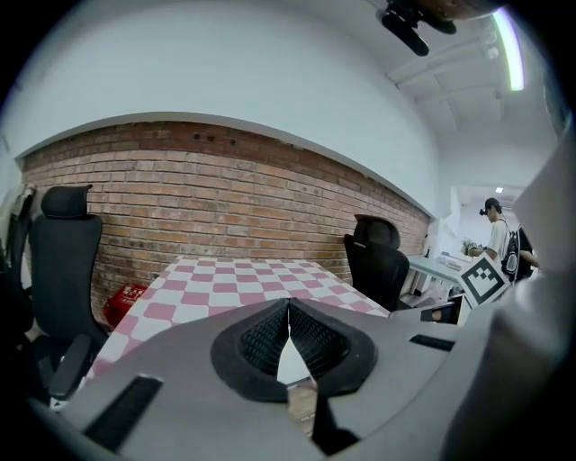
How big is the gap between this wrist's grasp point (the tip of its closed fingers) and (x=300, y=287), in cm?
45.0

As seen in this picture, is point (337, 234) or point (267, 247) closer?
point (267, 247)

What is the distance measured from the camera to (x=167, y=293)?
12.64 inches

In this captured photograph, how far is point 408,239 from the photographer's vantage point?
4.717 ft

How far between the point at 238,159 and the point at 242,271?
55.8 centimetres

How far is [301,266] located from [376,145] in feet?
3.37

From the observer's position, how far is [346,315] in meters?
0.07

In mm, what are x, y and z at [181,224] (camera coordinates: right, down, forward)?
(-536, -33, 586)

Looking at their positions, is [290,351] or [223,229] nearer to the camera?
[290,351]

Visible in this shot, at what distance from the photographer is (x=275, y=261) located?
0.77m

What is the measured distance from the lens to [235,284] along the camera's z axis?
47.3 cm

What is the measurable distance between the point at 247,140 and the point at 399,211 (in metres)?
1.59

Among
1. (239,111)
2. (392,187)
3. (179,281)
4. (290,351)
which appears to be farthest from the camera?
(392,187)

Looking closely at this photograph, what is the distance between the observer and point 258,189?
2.302 feet

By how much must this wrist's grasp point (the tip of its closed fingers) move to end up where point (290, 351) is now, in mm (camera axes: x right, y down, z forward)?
(-2, 192, 113)

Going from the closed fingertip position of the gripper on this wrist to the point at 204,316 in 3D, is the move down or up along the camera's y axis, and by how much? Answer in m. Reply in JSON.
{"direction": "down", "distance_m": 0.168}

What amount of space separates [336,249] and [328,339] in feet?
3.17

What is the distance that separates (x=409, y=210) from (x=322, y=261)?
1429mm

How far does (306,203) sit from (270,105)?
56.4 cm

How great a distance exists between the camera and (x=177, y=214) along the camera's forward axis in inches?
22.53

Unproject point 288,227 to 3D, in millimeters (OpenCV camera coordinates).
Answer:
(7, -23, 800)

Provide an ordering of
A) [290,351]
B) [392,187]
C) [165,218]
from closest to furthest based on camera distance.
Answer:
[290,351] < [165,218] < [392,187]

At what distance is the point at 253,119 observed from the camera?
19.90 inches

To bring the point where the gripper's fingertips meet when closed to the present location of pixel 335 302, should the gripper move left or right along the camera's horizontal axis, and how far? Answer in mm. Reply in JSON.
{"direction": "right", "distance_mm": 165}

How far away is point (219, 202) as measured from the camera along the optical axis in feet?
2.10

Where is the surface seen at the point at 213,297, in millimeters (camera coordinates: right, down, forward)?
(-230, 208, 370)

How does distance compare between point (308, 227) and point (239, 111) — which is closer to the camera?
point (239, 111)
